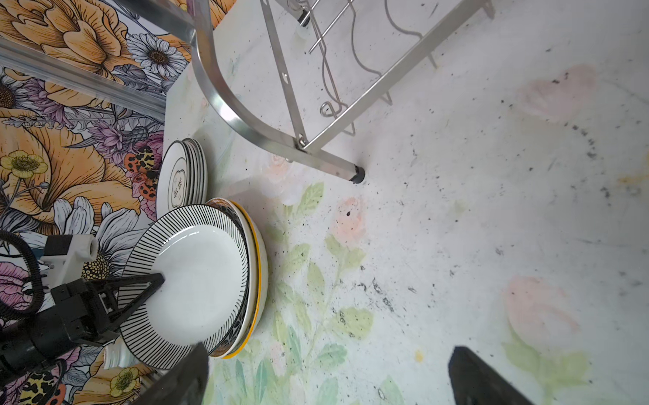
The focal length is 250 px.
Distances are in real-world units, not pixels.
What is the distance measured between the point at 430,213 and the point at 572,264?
0.09m

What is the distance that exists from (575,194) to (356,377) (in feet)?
0.71

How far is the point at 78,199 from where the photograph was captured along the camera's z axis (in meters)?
0.63

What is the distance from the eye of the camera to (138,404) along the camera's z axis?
64 mm

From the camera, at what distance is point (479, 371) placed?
0.234ft

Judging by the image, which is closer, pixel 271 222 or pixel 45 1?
pixel 271 222

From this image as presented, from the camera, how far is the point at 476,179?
7.19 inches

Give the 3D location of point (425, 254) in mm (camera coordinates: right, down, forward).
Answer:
(82, 41, 200)

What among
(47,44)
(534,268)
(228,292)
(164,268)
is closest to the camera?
(534,268)

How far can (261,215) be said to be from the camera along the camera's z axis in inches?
14.25

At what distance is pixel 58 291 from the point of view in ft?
0.93

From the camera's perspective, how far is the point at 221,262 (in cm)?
35.6

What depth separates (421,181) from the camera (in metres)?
0.21

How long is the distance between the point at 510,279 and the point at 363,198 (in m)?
0.13

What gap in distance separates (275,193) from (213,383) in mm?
320

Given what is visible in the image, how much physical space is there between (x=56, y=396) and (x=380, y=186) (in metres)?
0.83

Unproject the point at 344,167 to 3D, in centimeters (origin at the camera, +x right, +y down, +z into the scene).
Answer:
(1.8, -2.9, 22.9)

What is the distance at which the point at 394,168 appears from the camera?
22.9 centimetres

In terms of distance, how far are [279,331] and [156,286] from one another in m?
0.20

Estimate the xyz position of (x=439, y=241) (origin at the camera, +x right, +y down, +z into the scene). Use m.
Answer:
(0.091, 0.030, 0.194)

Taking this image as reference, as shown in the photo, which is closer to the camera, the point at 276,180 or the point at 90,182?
the point at 276,180

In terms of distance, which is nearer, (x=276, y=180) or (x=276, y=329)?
(x=276, y=329)

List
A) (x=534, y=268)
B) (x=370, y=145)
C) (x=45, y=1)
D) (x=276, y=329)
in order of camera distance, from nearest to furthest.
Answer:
1. (x=534, y=268)
2. (x=370, y=145)
3. (x=276, y=329)
4. (x=45, y=1)
